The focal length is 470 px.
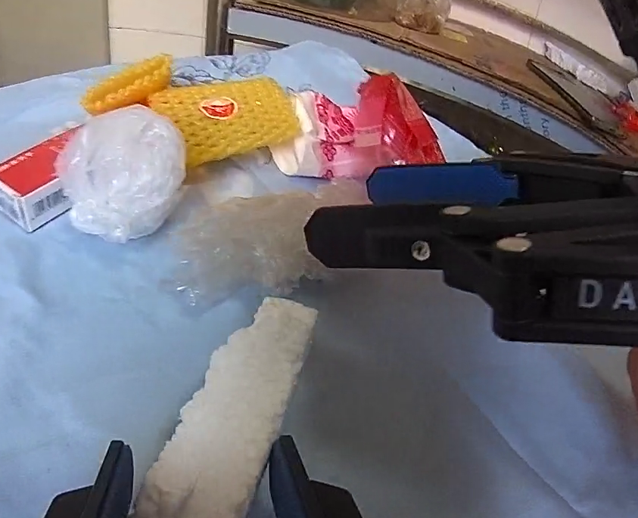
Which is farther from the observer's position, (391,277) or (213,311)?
(391,277)

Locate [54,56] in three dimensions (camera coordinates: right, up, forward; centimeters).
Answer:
(-52.1, 45.9, 81.3)

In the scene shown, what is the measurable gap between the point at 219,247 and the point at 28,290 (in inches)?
3.42

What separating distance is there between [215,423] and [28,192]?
5.87 inches

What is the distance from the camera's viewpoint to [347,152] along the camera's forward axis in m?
0.286

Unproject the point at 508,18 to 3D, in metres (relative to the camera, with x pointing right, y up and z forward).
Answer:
(0.386, 0.464, 0.762)

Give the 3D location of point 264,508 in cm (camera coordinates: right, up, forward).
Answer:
(-1.4, -7.8, 13.1)

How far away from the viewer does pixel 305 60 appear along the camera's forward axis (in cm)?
39.8

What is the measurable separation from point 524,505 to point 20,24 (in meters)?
0.986

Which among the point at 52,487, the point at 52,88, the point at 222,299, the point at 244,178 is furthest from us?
the point at 52,88

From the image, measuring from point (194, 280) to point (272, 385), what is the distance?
76mm

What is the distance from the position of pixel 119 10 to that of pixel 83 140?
0.994m

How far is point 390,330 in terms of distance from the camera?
0.202 meters

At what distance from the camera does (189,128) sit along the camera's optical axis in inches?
9.26

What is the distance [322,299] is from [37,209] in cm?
14.1

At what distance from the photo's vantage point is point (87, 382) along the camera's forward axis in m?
0.147

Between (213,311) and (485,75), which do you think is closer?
(213,311)

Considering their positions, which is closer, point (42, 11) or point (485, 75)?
point (485, 75)

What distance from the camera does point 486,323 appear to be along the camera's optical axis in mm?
220

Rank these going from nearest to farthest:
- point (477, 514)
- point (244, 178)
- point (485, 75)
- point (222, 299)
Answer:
point (477, 514) → point (222, 299) → point (244, 178) → point (485, 75)

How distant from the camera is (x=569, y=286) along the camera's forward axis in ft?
0.273

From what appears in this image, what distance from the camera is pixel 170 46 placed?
976 millimetres

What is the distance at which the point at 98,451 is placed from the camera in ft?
0.426
